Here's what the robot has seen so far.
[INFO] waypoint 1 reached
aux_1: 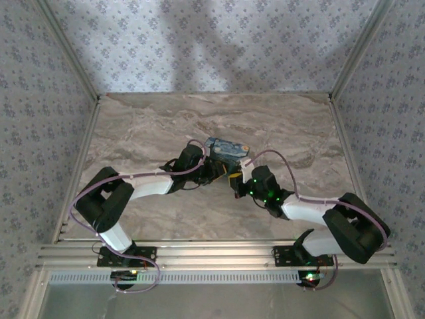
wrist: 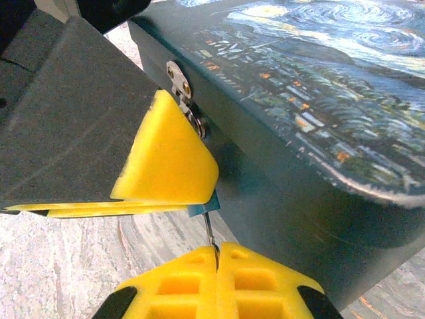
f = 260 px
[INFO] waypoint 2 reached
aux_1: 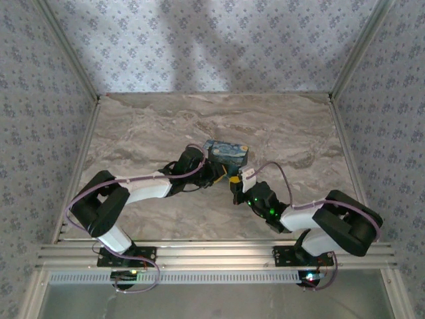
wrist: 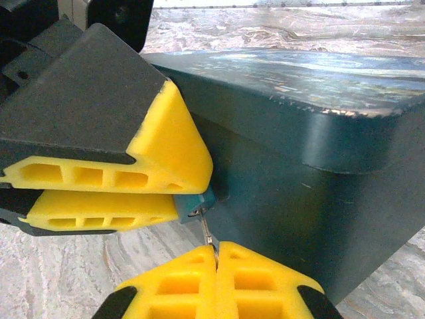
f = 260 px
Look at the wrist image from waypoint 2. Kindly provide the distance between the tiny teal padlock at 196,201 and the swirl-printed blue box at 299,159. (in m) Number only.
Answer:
0.048
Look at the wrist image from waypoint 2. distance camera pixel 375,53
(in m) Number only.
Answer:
0.318
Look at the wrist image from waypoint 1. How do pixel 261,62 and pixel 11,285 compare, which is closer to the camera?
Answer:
pixel 261,62
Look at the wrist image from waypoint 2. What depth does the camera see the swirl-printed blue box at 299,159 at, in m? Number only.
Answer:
0.066
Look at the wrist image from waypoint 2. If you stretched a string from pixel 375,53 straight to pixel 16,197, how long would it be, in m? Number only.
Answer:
0.381
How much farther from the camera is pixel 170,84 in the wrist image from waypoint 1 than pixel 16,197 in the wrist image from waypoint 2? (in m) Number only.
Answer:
0.039
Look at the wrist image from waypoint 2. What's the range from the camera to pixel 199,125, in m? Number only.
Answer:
0.106
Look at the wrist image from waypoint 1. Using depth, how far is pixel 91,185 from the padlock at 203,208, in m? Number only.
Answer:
0.044
